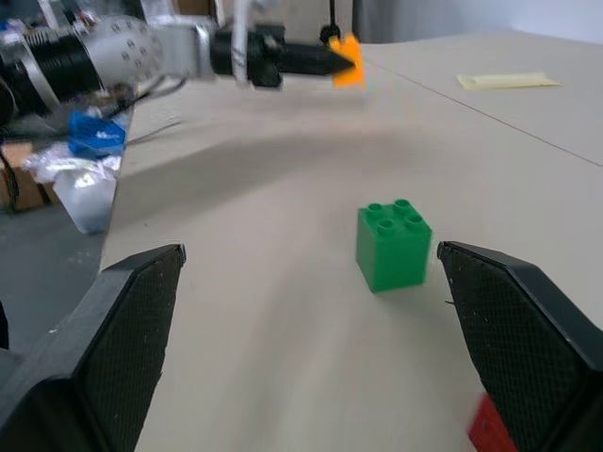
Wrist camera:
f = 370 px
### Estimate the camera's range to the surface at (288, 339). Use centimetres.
about 18.7 cm

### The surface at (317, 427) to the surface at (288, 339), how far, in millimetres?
about 46 mm

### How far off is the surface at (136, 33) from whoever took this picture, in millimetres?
about 319 mm

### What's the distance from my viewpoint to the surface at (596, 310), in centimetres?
about 18.6 cm

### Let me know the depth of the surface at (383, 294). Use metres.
about 0.208 m

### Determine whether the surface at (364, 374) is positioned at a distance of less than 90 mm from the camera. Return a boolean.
false

